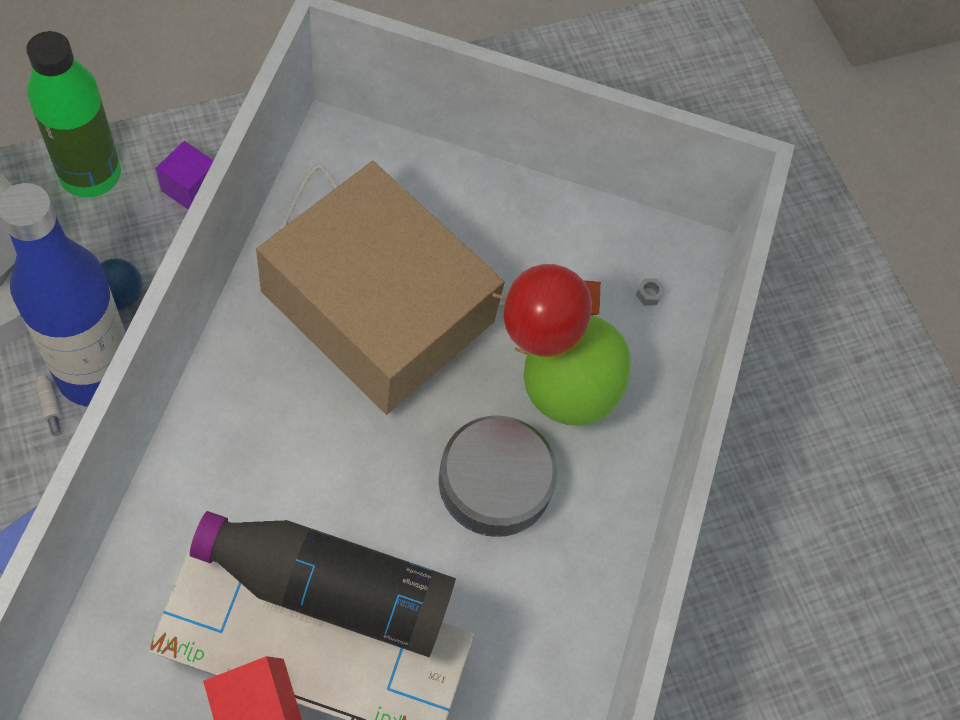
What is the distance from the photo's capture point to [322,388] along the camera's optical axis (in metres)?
0.951

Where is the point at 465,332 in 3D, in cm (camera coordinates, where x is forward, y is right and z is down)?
(92.6, -1.1, -2.0)

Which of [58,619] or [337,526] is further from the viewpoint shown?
[337,526]

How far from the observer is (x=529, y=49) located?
1117 millimetres

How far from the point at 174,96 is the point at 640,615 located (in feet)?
4.914

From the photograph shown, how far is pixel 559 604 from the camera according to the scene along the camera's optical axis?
89.5cm

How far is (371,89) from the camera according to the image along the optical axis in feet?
3.379

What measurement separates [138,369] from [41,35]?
10.05 inches

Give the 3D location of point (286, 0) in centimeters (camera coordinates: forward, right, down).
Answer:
(218.7, -34.0, -63.2)

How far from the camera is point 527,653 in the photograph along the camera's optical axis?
0.877 metres

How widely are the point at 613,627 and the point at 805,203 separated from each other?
416mm

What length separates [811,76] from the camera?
222.1 centimetres

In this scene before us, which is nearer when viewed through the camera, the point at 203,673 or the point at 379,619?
the point at 379,619

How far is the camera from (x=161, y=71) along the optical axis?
209.6cm

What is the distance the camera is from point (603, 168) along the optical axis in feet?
3.365

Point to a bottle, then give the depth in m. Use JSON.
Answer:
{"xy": [71, 117], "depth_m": 0.916}

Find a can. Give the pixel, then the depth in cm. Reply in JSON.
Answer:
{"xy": [497, 476], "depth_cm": 89.6}

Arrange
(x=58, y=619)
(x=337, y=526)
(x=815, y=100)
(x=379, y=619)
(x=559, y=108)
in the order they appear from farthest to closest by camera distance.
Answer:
(x=815, y=100) → (x=559, y=108) → (x=337, y=526) → (x=58, y=619) → (x=379, y=619)

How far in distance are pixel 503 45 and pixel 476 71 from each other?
16.0 cm
